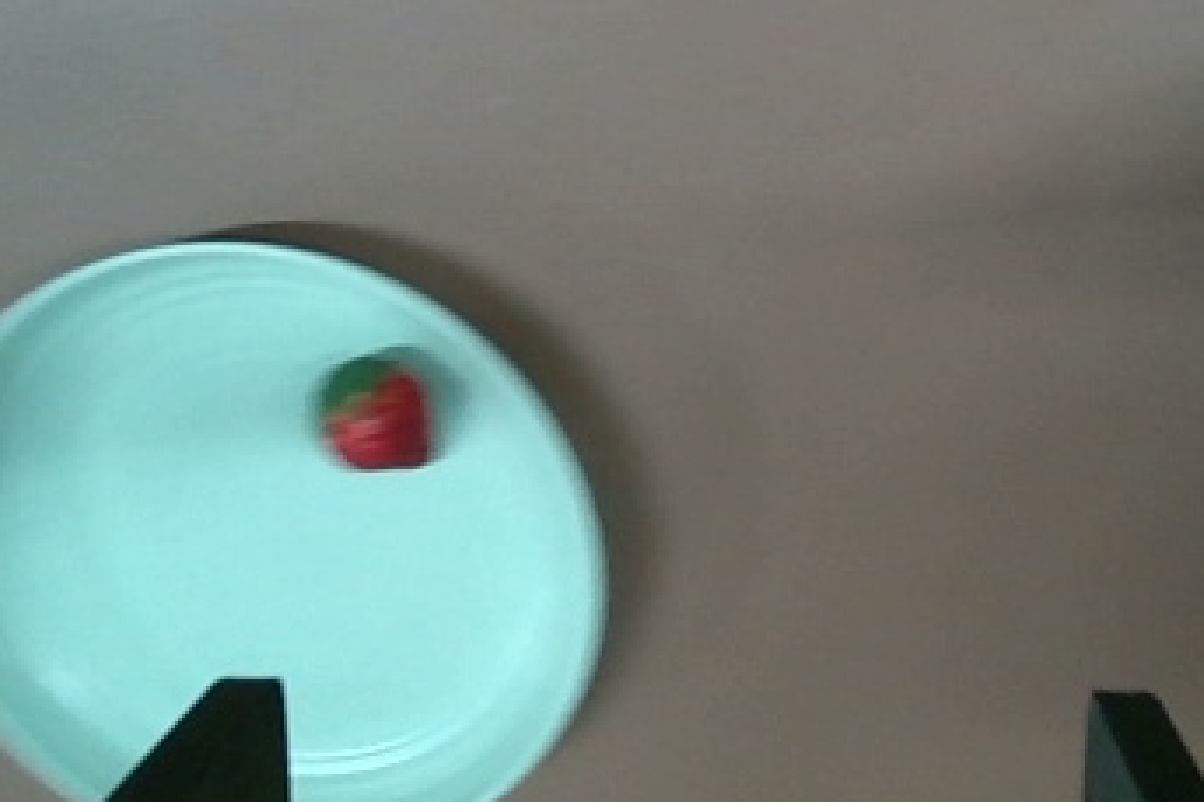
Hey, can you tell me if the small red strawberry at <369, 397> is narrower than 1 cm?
no
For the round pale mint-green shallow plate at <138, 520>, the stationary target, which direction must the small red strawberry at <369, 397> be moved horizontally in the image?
left
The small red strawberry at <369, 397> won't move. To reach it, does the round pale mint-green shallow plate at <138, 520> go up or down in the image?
up
